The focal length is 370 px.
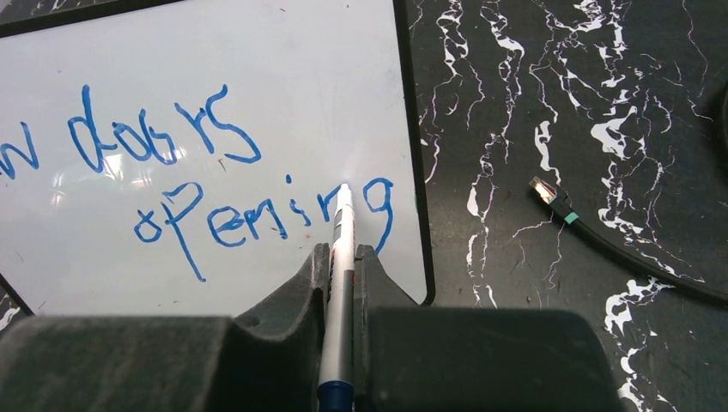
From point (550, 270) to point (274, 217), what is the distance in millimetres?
201

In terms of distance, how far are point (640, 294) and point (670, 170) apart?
0.109 m

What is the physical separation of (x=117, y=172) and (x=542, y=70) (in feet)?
1.194

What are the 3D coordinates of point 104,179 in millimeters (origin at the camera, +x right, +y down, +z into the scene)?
(-153, -18, 217)

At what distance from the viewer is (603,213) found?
0.930 ft

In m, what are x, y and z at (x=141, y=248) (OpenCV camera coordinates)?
(-0.144, 0.025, 0.238)

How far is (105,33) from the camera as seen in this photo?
179 millimetres

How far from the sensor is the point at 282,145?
198mm

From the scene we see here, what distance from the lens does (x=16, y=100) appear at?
19.9 centimetres

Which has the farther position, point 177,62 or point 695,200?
point 695,200

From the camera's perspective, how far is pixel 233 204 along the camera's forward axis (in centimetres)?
21.8

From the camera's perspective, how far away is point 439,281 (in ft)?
0.925

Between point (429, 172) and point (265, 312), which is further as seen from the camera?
point (429, 172)

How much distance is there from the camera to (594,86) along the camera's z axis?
0.338 meters

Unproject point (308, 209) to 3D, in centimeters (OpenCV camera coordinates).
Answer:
(-3.2, 0.0, 21.5)

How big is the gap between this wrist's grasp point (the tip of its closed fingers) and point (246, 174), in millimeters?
91

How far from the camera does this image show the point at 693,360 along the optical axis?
0.232 m

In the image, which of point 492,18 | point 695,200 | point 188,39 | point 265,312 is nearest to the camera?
point 265,312

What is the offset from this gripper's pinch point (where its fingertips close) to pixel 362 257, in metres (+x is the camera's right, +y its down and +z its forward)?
(0.007, -0.002, -0.025)

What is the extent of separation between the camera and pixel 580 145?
31.3cm

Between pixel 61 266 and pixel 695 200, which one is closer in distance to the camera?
pixel 61 266

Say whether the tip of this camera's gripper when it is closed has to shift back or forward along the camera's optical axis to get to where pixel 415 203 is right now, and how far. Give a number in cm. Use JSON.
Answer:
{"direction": "forward", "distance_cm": 6.0}

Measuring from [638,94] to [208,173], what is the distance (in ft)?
1.180

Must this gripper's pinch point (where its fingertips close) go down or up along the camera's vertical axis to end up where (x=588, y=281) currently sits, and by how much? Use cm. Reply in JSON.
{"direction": "down", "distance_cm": 3.4}

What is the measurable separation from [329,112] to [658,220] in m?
0.258

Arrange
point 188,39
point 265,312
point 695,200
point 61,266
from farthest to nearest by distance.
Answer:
point 695,200
point 61,266
point 188,39
point 265,312

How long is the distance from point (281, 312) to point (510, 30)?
411 mm
